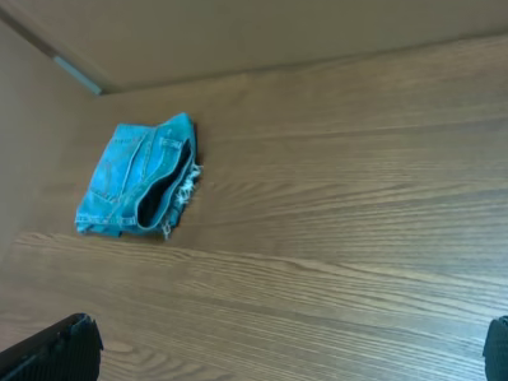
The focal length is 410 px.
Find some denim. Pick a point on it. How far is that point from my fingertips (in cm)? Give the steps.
Where the fingertips would meet: at (290, 337), depth ≈ 9.5 cm
Denim: at (147, 172), depth ≈ 71.7 cm
Forward = object depth − fingertip depth = 71.7 − 9.5 = 62.2 cm
Right of the fingertips ≈ -25.1 cm
Down from the fingertips ≈ -5.7 cm
Total distance = √(forward² + right² + down²) = √(62.2² + (-25.1)² + (-5.7)²) = 67.3 cm
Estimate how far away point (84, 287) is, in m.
0.74
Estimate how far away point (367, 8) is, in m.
0.62
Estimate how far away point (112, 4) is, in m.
0.73
